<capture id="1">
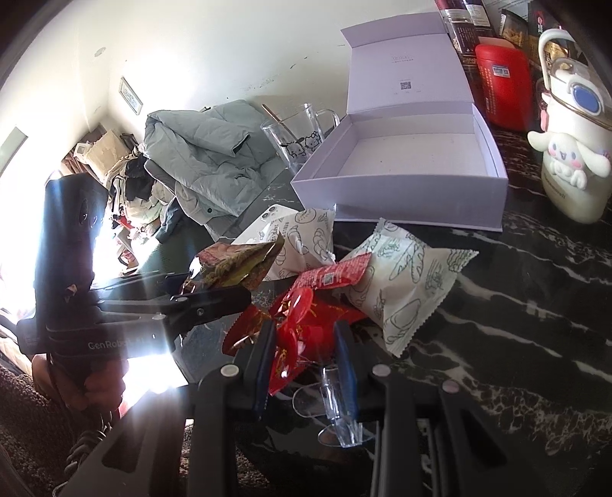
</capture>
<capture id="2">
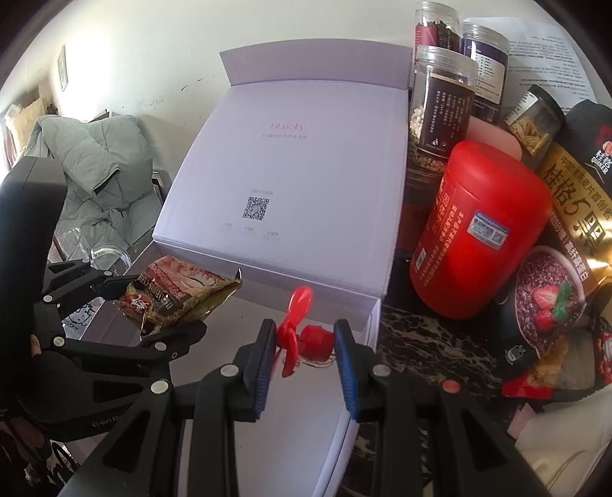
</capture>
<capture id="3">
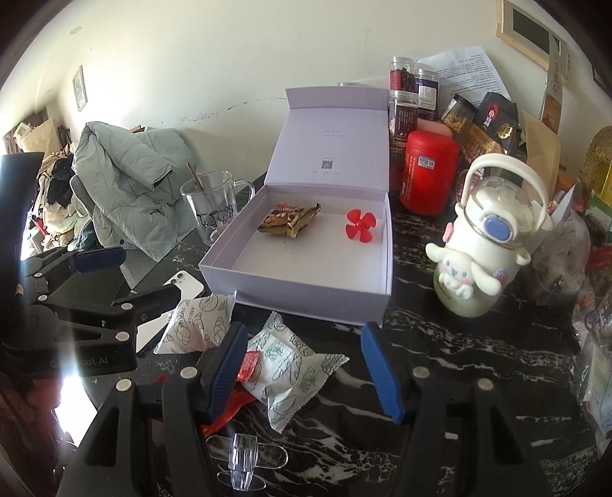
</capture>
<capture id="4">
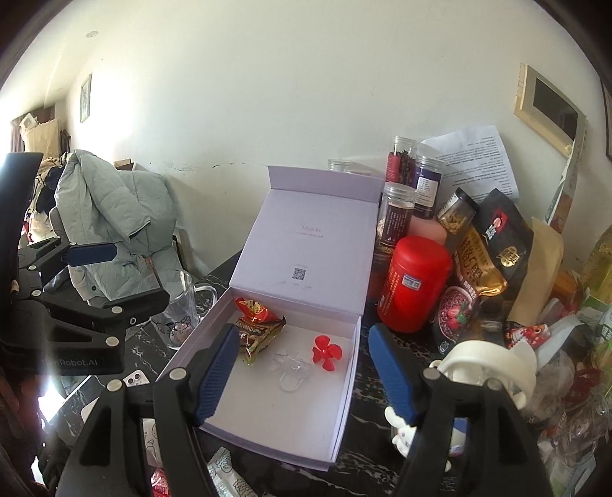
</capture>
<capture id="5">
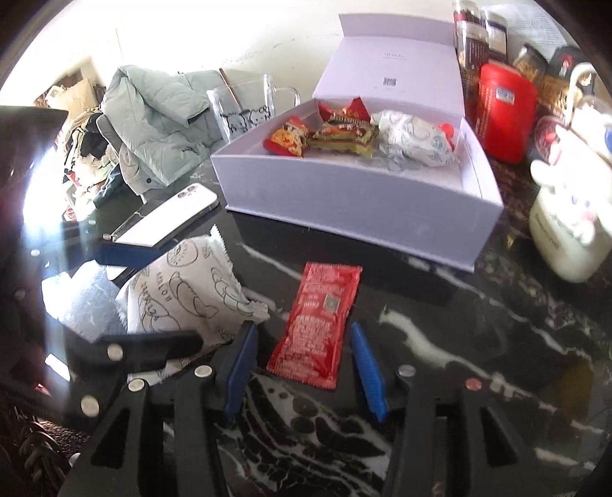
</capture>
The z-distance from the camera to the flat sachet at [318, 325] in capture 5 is 130 millimeters.
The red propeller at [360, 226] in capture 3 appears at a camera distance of 353 millimeters.
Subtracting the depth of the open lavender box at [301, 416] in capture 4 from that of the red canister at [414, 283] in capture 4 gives 72 millimeters.
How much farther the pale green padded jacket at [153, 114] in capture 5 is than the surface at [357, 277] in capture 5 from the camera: 405 millimeters.
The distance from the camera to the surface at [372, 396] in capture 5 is 75 millimeters.
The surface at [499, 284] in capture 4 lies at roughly 235 millimeters from the camera.
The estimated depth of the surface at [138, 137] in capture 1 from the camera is 1889 millimeters.
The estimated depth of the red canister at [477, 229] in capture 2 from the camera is 132 millimeters.
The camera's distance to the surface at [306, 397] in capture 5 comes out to 109 millimeters.
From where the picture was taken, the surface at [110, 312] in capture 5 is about 159 millimeters away.
